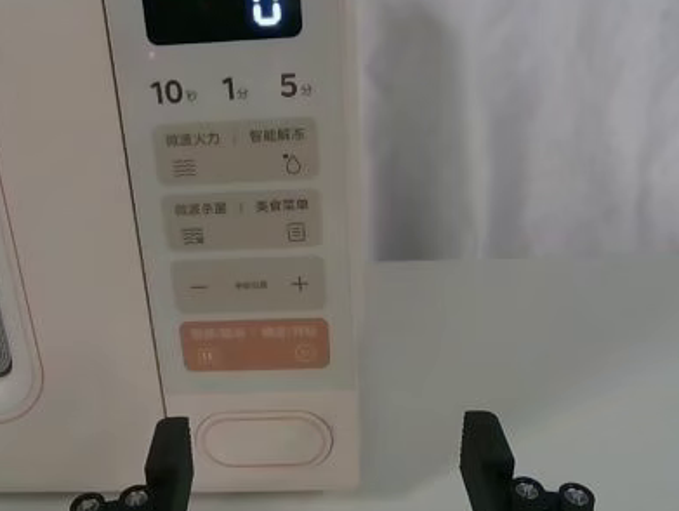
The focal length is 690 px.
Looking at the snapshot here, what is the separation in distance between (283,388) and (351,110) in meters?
0.116

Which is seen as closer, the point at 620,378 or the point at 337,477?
the point at 337,477

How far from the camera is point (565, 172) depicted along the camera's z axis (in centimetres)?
60.7

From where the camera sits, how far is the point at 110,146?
23.9cm

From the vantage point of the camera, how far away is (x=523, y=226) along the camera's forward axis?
2.059 feet

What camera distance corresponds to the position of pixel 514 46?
564mm

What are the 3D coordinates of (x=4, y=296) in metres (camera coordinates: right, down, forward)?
(-0.134, 0.017, 0.267)

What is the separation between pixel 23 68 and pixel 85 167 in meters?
0.040

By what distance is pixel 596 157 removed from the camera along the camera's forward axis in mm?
602

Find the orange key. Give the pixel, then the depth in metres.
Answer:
(254, 346), 0.273 metres

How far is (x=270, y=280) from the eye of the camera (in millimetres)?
261

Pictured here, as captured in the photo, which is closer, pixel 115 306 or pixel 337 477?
pixel 115 306

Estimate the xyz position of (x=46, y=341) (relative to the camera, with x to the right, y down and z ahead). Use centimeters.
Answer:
(-12.0, 3.5, 27.4)

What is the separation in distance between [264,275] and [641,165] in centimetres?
45.8

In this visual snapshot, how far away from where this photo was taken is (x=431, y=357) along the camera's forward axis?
42.3 centimetres

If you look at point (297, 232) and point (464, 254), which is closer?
point (297, 232)

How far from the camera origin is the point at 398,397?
38.8 centimetres

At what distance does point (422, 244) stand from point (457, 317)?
6.98 inches

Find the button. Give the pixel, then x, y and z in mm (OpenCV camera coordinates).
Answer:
(264,440), at (-32, 78, 293)
